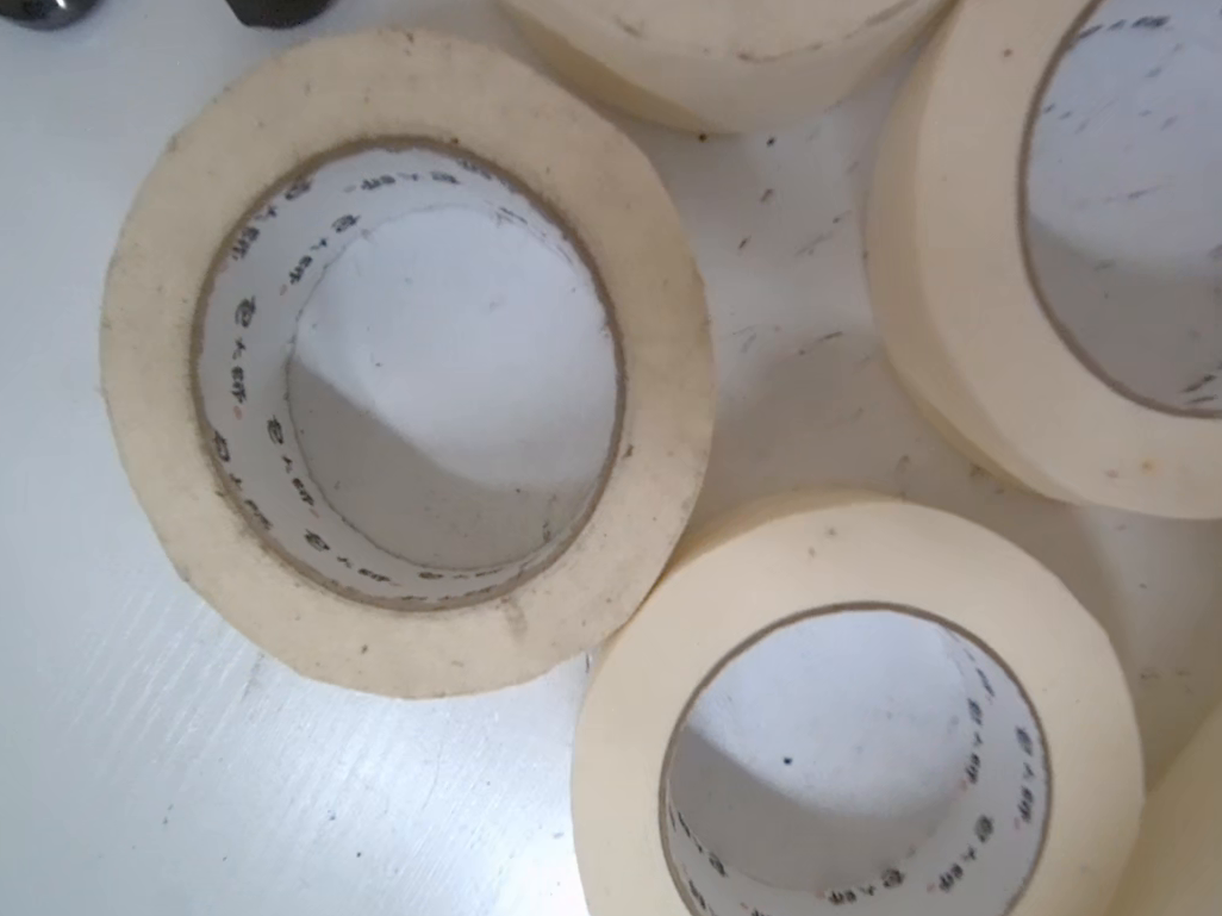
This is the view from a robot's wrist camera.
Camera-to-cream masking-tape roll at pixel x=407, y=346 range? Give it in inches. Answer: Roughly 7.2 inches
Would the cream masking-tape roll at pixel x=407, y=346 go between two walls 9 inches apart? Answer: Yep
